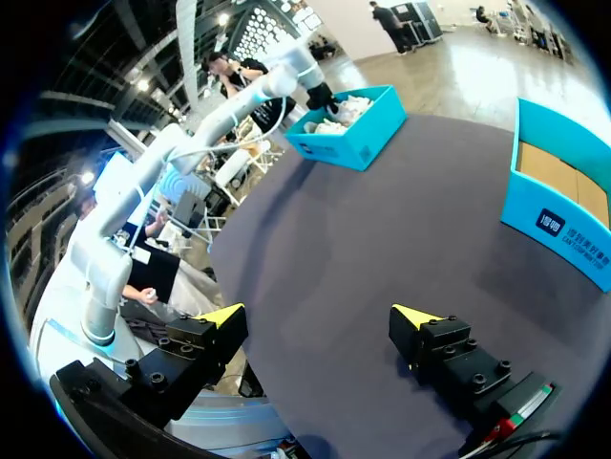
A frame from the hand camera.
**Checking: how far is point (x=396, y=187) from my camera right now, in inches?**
approx. 18.9 in

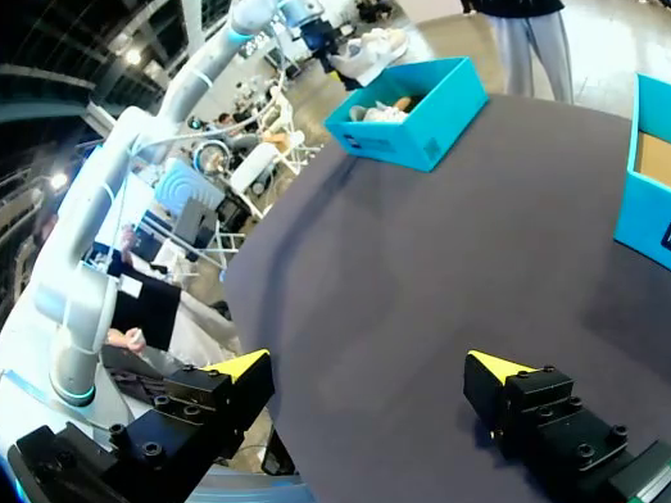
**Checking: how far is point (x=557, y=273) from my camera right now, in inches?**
approx. 11.3 in

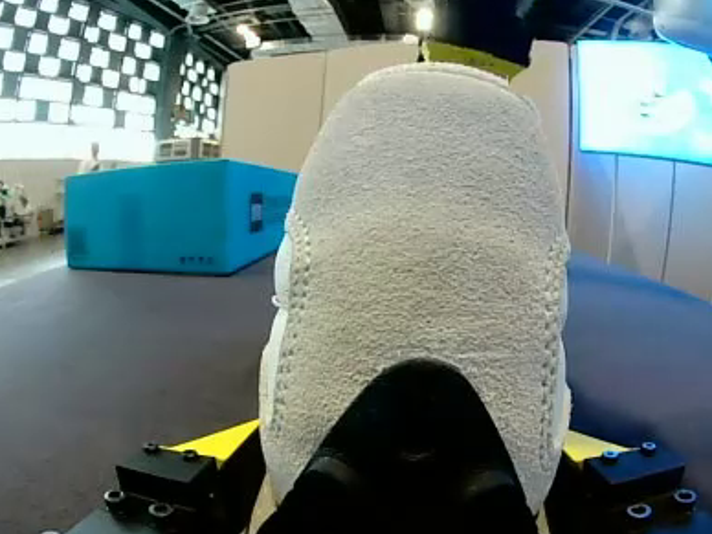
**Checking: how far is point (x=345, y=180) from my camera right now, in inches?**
approx. 3.6 in

